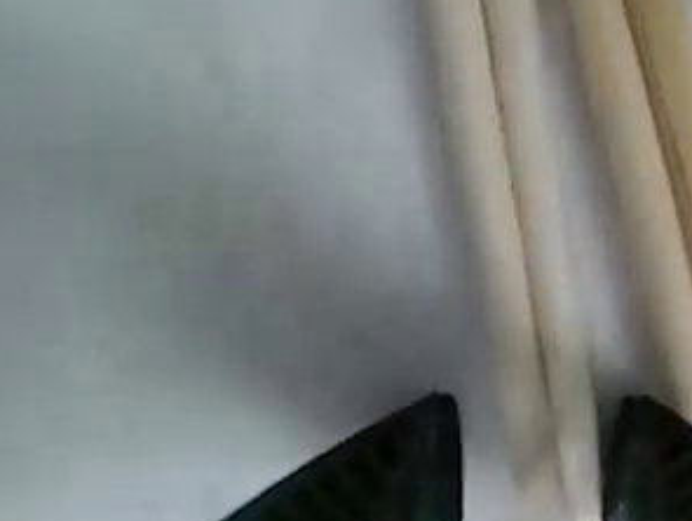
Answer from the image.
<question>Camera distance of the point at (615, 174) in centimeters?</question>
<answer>roughly 13.6cm</answer>
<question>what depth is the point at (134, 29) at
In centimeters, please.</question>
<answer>roughly 14.0cm</answer>
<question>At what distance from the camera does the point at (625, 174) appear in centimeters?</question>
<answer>roughly 13.4cm</answer>
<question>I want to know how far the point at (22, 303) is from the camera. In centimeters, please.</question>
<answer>roughly 15.0cm</answer>
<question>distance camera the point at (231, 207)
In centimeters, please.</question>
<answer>roughly 14.4cm</answer>
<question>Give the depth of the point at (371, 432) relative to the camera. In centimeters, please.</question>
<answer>roughly 12.7cm</answer>
